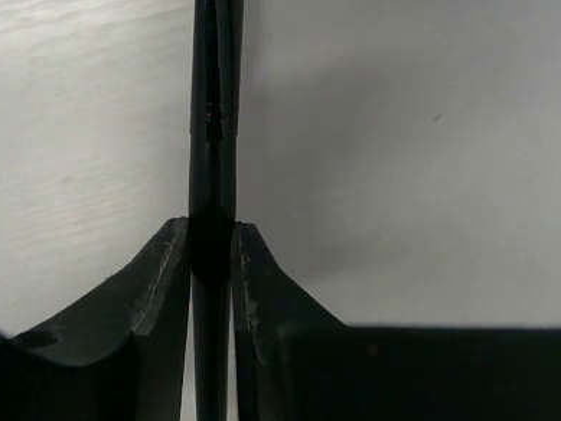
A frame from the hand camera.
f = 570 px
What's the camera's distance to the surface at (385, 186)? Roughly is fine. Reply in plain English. The depth of the surface at (385, 186) is 17 cm.
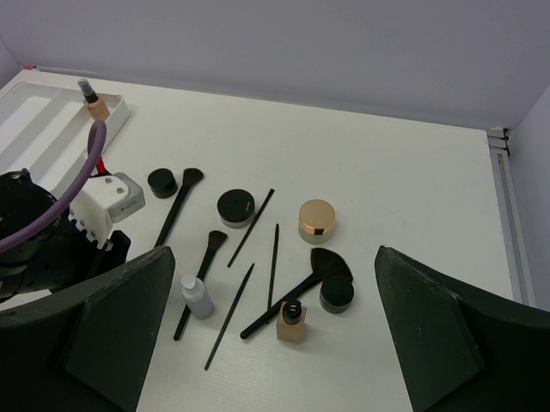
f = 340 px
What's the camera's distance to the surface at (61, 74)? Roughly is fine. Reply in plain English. The depth of the surface at (61, 74) is 84 cm.
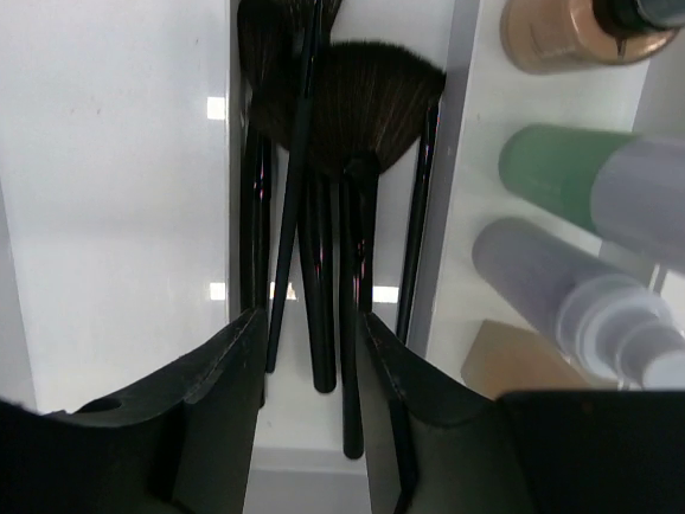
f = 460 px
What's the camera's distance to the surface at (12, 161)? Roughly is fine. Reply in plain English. The depth of the surface at (12, 161) is 18 cm.
